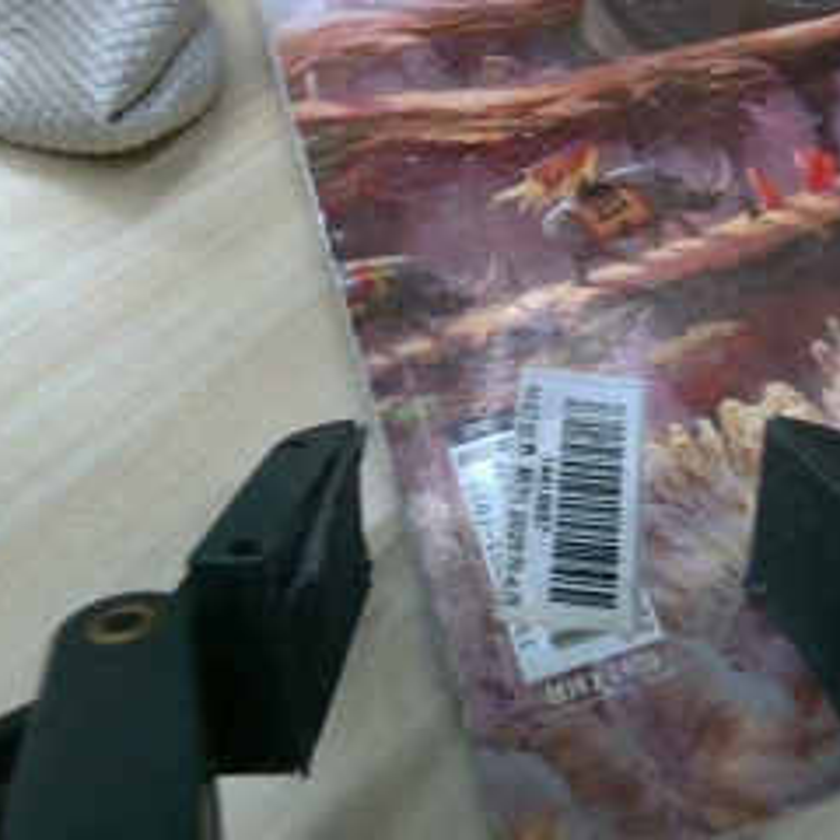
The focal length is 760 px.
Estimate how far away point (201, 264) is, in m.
0.133
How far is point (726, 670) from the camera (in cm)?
9.8
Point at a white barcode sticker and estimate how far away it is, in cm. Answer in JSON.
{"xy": [575, 460], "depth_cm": 11.4}
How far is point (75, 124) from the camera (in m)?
0.135
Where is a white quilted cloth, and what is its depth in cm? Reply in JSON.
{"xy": [61, 75], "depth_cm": 14.2}
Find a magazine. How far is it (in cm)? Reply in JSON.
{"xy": [705, 218], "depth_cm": 13.5}
